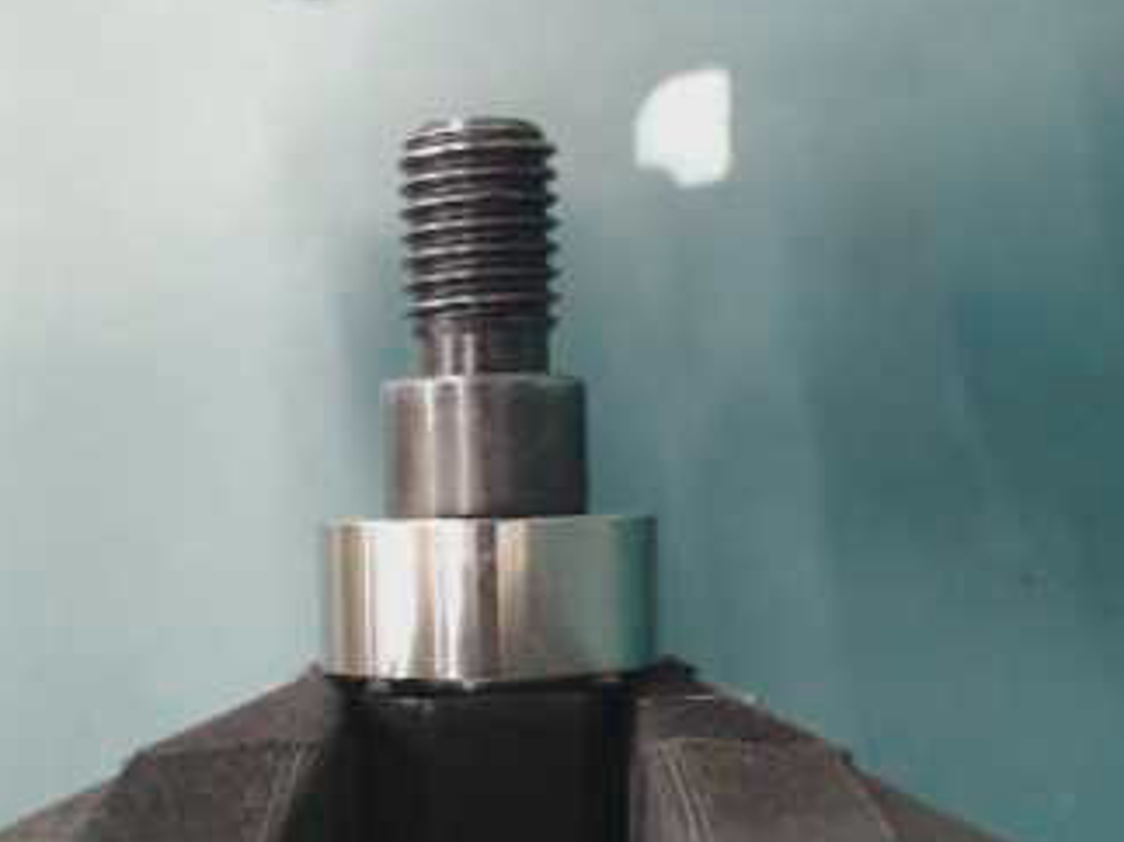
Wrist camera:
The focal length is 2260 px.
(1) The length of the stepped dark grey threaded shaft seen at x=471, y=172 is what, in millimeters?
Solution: 17 millimeters or so.
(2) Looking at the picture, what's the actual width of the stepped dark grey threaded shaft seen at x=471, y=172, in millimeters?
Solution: 10 millimeters or so.
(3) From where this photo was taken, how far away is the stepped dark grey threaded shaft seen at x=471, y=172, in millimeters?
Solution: Approximately 157 millimeters.
